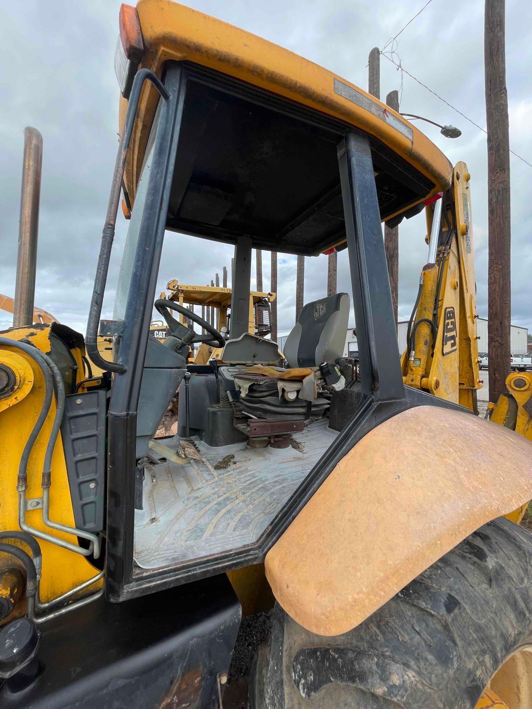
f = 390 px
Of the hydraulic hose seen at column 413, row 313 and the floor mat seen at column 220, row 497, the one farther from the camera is the hydraulic hose.
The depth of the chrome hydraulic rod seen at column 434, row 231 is 204cm.
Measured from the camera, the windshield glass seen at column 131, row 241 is 131cm away.
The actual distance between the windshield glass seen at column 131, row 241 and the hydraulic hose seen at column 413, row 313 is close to 168cm.
